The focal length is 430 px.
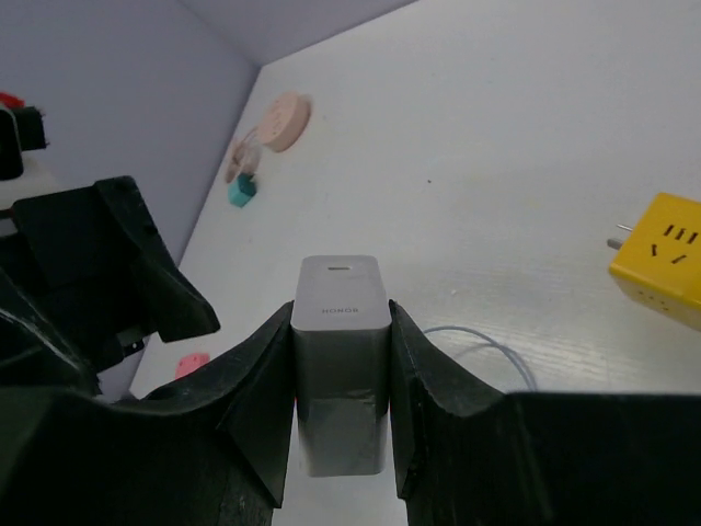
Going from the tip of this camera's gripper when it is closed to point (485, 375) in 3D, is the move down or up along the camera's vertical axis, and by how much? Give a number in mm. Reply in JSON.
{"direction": "down", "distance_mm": 76}

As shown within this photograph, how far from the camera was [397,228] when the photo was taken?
1.578 feet

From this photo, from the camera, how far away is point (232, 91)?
0.891 metres

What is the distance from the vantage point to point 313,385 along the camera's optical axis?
0.404 feet

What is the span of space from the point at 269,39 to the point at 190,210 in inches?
14.32

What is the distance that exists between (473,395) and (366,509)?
14.24 inches

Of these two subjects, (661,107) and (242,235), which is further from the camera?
(242,235)

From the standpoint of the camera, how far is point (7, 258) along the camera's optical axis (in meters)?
0.221

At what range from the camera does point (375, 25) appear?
0.670 m

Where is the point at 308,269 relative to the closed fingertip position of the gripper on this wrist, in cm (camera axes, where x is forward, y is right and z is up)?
(0.0, -1.2, 1.6)

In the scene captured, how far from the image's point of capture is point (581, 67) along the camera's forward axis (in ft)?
1.312

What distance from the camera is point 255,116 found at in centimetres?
84.7

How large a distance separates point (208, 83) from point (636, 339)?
0.850m

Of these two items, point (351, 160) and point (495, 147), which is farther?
point (351, 160)

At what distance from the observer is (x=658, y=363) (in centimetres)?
27.9

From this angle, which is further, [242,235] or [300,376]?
[242,235]

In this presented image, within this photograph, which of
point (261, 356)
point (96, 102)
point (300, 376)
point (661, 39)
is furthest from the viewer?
point (96, 102)

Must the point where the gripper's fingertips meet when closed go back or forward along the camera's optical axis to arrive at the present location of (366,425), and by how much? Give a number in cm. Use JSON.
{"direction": "back", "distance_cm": 2.0}

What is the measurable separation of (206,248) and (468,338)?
1.820 feet

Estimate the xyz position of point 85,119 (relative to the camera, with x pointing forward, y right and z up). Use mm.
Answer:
(712, -458, 236)

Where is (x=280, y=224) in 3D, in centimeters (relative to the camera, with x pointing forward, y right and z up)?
(64.2, -11.7, 5.5)

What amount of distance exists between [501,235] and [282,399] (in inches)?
12.61

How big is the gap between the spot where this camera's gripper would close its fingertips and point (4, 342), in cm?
13.7

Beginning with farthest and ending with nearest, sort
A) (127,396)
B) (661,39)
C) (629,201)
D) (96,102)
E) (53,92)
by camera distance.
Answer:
(127,396)
(96,102)
(53,92)
(661,39)
(629,201)

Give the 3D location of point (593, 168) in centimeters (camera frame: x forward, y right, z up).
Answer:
(35.7, 19.5, 7.7)

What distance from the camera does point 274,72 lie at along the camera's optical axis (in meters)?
0.862
